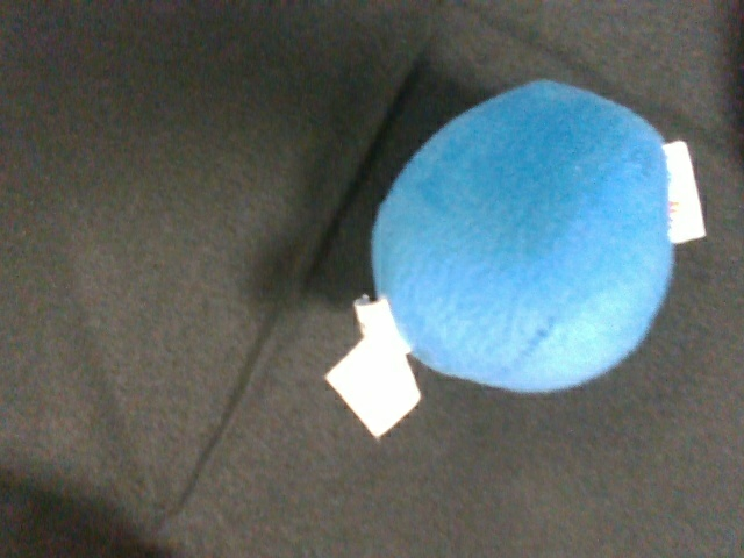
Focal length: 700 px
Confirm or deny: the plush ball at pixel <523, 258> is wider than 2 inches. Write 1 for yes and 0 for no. 1
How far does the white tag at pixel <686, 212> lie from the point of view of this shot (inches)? 7.0 inches.
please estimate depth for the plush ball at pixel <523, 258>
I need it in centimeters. 13.7 centimeters.
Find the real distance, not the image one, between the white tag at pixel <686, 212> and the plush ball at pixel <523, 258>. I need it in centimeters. 6.6 centimeters.
